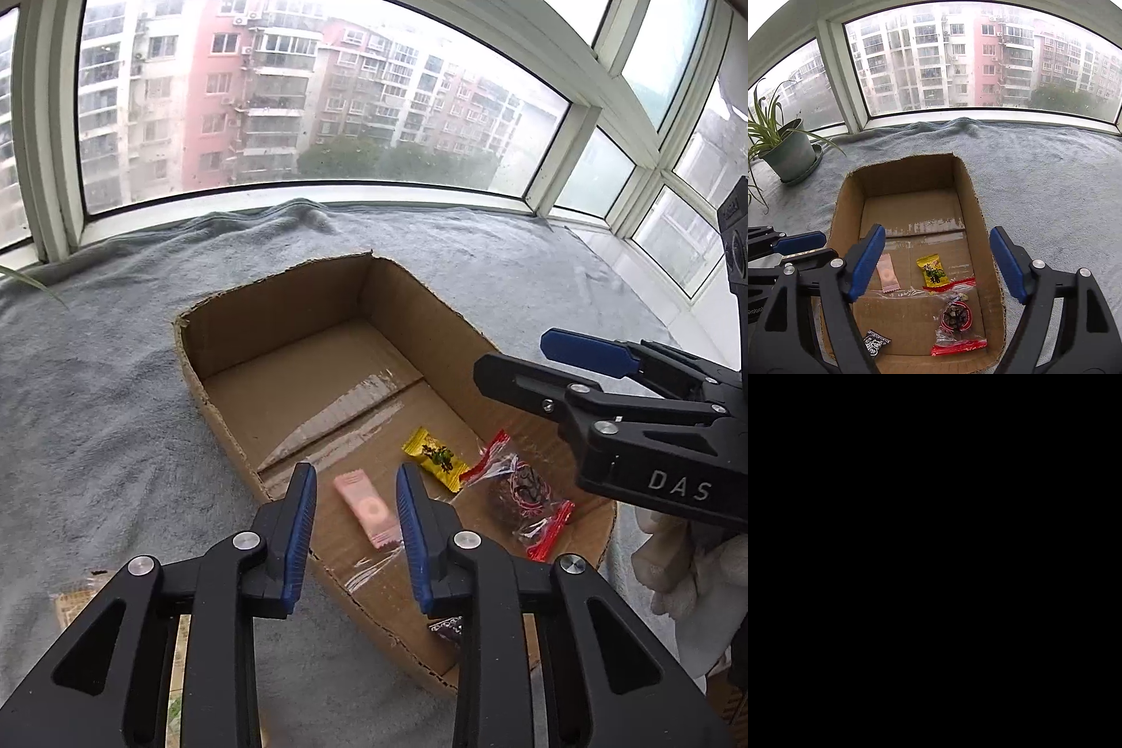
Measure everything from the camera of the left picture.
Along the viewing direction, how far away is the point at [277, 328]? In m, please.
Somewhere near 0.242 metres.
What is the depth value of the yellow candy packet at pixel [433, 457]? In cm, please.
Around 22.4 centimetres.
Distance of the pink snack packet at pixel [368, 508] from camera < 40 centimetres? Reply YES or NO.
YES
